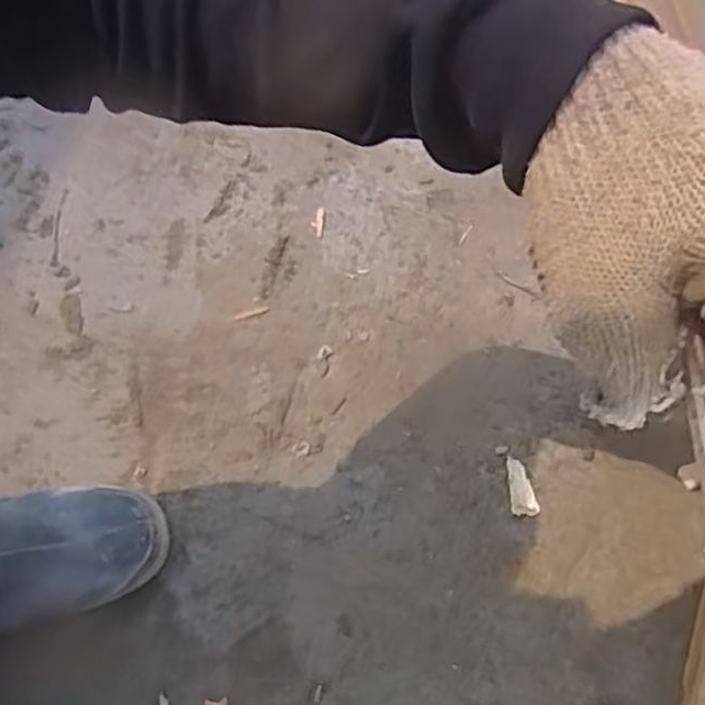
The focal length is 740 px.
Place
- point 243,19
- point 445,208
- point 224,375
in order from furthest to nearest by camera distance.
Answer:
point 445,208 → point 224,375 → point 243,19

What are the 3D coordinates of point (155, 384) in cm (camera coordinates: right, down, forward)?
(-17.9, 3.0, 67.1)

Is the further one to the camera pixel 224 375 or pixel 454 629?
pixel 224 375

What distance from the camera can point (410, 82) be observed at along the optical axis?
230 mm

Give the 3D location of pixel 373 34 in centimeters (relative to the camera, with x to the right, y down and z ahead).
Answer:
(0.7, -9.6, 23.1)

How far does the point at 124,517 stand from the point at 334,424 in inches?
7.55

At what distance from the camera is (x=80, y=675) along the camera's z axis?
20.70 inches

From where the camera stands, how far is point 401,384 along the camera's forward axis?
0.660 meters

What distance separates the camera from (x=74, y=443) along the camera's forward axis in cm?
64.1

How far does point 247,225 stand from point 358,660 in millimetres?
459

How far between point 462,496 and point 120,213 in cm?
47.4

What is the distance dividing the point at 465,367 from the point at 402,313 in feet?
0.273

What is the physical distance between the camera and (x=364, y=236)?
766 millimetres

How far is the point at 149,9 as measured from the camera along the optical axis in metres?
0.279

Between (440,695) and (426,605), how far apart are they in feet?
0.211

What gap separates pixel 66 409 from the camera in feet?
2.167

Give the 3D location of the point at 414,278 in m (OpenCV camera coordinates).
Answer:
(0.061, -0.072, 0.727)

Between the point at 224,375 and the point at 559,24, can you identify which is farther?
the point at 224,375

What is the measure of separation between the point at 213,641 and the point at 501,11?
0.475 metres

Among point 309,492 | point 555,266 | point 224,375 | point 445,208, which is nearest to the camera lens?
point 555,266

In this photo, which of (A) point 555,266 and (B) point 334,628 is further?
(B) point 334,628

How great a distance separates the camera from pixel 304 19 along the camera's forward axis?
25.0 centimetres

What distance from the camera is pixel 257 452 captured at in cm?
62.5
